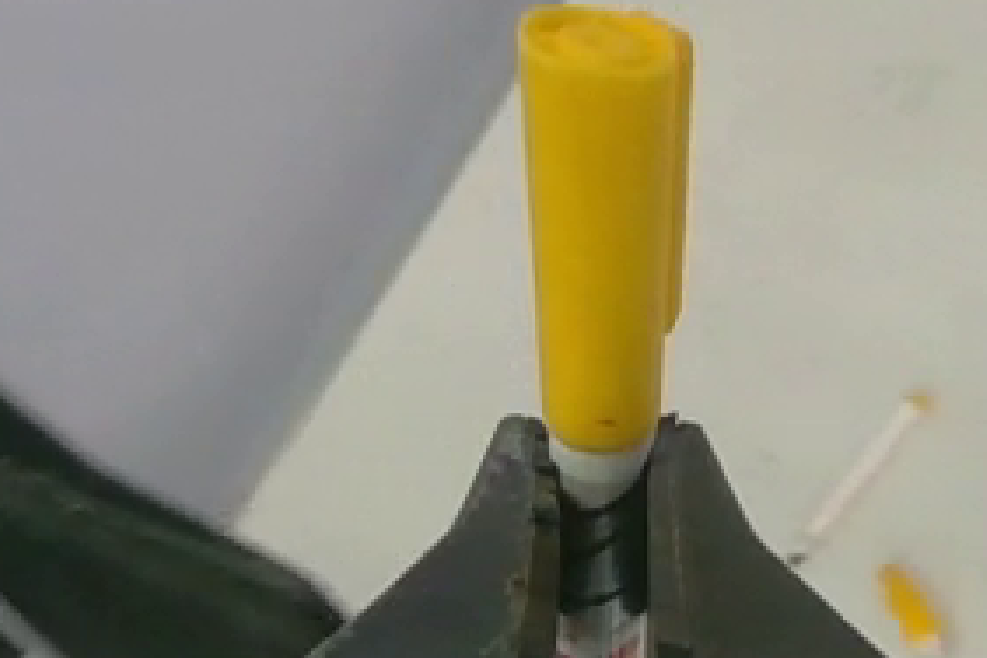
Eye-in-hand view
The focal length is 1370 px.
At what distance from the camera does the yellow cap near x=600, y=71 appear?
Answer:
9.5 centimetres
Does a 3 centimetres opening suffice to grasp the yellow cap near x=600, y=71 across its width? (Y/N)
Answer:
Y
